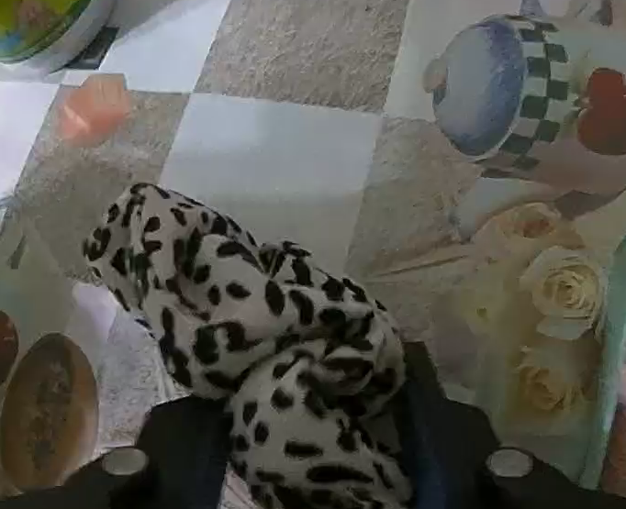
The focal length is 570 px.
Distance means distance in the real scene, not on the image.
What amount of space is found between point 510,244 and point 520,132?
3.1cm

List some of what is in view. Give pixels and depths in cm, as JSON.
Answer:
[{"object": "black-and-white spotted cloth", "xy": [273, 349], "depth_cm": 9.6}]

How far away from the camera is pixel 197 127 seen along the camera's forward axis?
167 millimetres

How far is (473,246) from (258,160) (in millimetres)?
64

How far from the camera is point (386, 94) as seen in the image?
0.152m

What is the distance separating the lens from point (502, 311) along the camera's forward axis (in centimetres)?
12.9

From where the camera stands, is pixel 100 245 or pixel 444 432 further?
pixel 100 245

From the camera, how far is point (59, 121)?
0.604 ft

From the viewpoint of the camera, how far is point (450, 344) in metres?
0.131

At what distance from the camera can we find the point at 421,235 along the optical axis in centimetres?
14.0

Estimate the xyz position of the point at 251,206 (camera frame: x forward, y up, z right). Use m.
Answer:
(0.155, 0.013, -0.017)

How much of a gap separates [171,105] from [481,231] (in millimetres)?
103

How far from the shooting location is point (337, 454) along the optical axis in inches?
3.31

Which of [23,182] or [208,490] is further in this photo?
[23,182]

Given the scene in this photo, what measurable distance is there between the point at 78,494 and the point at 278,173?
0.104 metres

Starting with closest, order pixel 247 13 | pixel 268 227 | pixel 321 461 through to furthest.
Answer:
pixel 321 461
pixel 268 227
pixel 247 13

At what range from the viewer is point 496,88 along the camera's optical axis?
0.470 feet

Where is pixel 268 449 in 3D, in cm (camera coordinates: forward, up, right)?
(8.8, -3.2, -0.7)
